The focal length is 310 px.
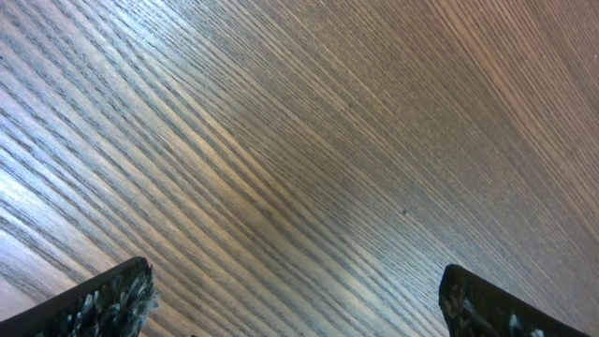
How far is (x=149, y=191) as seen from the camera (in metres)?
0.140

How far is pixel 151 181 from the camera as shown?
0.139 m

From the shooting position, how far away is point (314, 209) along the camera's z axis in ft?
0.526

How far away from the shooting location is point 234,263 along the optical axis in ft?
0.506

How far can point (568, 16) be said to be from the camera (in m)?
0.182

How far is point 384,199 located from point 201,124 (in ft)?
0.341

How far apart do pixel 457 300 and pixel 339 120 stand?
0.097 meters

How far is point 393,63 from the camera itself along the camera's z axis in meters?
0.159

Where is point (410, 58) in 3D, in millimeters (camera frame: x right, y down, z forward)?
(59, -59, 161)

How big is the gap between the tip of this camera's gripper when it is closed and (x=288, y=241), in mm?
65

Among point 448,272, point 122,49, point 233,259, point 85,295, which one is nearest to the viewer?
point 85,295

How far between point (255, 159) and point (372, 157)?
62 mm

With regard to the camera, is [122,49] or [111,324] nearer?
[111,324]

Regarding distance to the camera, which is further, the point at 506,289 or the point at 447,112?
the point at 506,289

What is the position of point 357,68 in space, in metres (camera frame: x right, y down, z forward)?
(0.029, -0.051, 0.155)

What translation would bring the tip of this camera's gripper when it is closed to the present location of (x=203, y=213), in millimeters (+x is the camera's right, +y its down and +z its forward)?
(-46, -12, 52)

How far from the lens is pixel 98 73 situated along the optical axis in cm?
12.8

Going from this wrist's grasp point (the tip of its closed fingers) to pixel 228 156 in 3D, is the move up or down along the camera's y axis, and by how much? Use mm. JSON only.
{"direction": "up", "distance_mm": 40}

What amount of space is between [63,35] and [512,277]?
11.12 inches

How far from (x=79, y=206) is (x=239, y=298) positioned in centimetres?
8.7

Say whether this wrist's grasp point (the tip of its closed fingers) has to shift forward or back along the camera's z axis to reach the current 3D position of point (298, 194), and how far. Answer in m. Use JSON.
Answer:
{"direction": "forward", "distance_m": 0.062}

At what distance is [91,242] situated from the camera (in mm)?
137

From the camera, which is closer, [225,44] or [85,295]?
[85,295]

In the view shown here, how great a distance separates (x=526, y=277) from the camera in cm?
20.5

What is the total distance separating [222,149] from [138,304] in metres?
0.076

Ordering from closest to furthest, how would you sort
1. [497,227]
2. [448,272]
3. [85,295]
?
[85,295] → [448,272] → [497,227]

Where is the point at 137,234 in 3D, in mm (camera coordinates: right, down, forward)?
(-76, 30, 141)
